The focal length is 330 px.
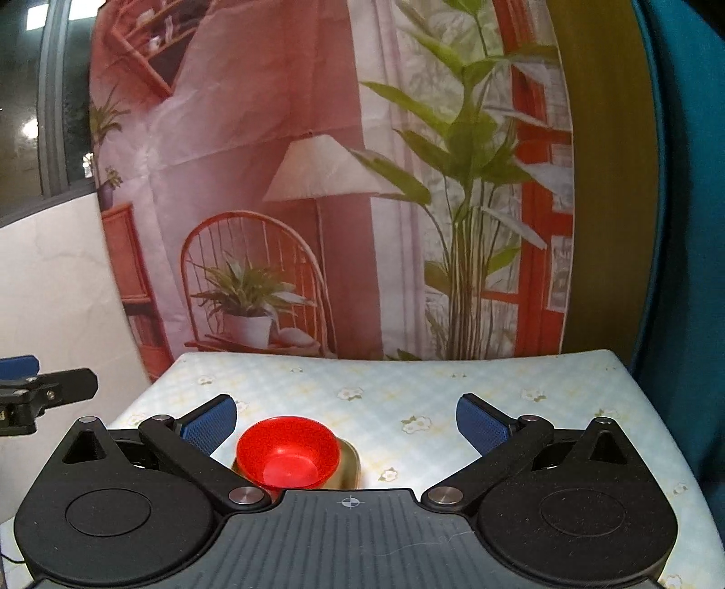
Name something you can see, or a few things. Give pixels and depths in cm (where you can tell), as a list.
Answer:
- pale checked floral cloth (453, 390)
- teal curtain (689, 227)
- red bowl (288, 456): 40.1 cm

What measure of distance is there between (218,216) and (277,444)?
0.54 meters

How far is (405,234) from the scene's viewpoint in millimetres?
623

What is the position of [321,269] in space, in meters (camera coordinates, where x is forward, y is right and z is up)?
(0.704, -0.053, 0.098)

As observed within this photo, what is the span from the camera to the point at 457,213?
576 millimetres

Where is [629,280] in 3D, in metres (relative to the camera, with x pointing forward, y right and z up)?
(0.553, 0.625, 0.080)

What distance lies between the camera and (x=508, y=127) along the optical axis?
1.573 feet

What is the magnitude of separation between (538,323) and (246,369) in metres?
0.61

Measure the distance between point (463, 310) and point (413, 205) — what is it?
227 millimetres

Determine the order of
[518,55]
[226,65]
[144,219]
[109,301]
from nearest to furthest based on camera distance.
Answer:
[518,55], [226,65], [144,219], [109,301]

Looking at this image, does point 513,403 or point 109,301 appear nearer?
point 513,403

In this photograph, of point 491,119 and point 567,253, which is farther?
point 567,253

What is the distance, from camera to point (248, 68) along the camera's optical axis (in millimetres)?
551

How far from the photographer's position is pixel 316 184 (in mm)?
627

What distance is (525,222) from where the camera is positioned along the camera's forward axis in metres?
0.54

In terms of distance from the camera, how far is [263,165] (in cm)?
63.7

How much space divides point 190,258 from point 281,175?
1.101 ft

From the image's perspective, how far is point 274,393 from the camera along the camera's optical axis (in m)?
0.60
